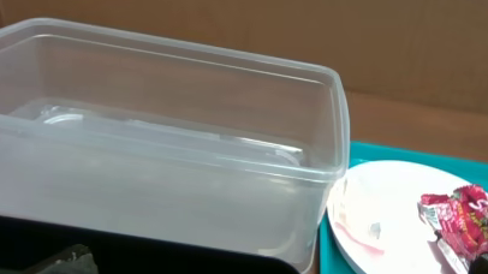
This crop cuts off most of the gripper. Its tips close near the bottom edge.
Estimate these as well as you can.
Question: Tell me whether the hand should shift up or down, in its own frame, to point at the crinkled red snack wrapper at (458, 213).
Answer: For pointing at the crinkled red snack wrapper at (458, 213), the required vertical shift in the tool frame is down.

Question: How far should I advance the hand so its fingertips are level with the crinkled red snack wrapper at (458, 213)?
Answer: Estimated 204 millimetres.

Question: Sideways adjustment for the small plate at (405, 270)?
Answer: 96 millimetres right or so.

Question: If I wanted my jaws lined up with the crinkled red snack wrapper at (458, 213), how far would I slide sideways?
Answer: 152 millimetres right to line up with the crinkled red snack wrapper at (458, 213).

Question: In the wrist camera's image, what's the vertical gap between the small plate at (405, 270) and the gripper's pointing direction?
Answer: Approximately 165 millimetres down.

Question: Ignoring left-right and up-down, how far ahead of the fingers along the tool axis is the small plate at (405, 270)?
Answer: Approximately 158 millimetres.

